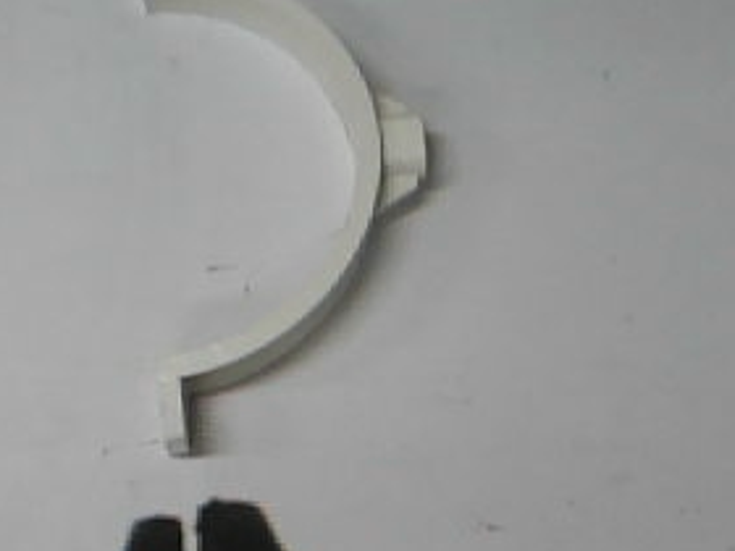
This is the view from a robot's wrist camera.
How far into the scene is the spot at pixel (140, 80), counting from the camera?
Answer: ~357 mm
how far away is the spot at pixel (447, 308) from the spot at pixel (59, 56)
Answer: ~130 mm
Can you tell how far the spot at pixel (599, 402) is from the camera?
Answer: ~330 mm
Guess how far the spot at pixel (224, 116) is from the lens.
Answer: ~354 mm
Tell me the distance from the viewpoint to the spot at pixel (59, 56).
Answer: ~359 mm
Could you work out the distance between the spot at pixel (140, 80) and the spot at pixel (290, 9)?
Answer: ~48 mm
Next, the distance between the spot at pixel (224, 116) and the spot at pixel (599, 402).
Answer: ~124 mm
What's the camera's distance to the spot at pixel (447, 308)?
Answer: ~338 mm
